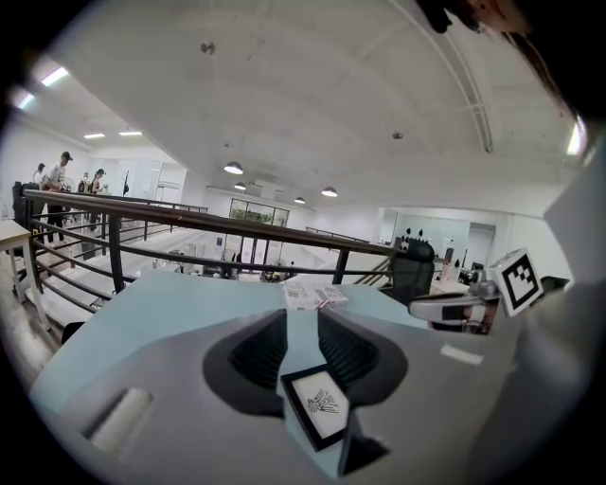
proximity winner point (233,120) vs the black railing at (188,223) = The black railing at (188,223)
point (330,209) distance to camera = 6.1 m
point (312,149) depth = 3.9 m
range the black railing at (188,223) to point (243,300) = 0.4 m
point (421,167) z distance from camera = 2.8 m
camera depth of point (243,300) = 0.4 m
lens-to-point (391,183) distance = 3.6 m
